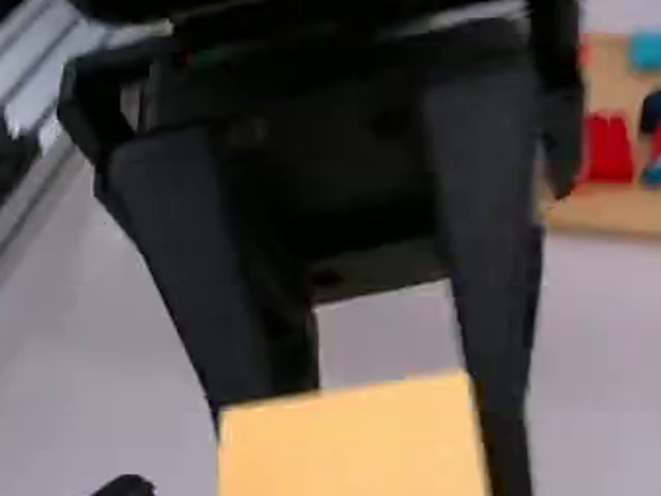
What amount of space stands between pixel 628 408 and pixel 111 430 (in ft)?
0.93

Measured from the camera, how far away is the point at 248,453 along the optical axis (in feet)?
0.31

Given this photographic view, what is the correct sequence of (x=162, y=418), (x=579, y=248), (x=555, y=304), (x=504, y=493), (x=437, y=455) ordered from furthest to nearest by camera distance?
1. (x=579, y=248)
2. (x=555, y=304)
3. (x=162, y=418)
4. (x=504, y=493)
5. (x=437, y=455)

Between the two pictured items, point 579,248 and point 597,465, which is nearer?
point 597,465

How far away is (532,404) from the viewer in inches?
16.62

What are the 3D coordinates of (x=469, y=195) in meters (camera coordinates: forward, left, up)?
(0.120, -0.022, 0.008)

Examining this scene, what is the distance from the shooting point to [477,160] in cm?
12.2

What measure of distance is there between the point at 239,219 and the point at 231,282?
0.043 feet

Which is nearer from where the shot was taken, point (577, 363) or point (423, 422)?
point (423, 422)

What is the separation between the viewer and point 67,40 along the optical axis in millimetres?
689

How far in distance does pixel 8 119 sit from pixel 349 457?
1.904 ft

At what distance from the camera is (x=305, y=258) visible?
16.5cm

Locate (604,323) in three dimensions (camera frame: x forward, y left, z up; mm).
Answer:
(459, -168, -47)

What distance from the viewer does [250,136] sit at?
13.9 cm

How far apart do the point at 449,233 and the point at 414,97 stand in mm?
28

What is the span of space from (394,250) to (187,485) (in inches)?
11.04

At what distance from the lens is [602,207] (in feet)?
1.75

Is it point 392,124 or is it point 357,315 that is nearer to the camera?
point 392,124

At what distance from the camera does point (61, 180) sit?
0.59 meters

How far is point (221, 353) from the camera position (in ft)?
0.40

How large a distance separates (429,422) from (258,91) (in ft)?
0.23

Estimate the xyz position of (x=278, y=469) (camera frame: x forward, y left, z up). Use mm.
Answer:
(93, 6, -26)

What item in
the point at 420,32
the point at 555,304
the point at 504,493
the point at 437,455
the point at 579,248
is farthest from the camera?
the point at 579,248
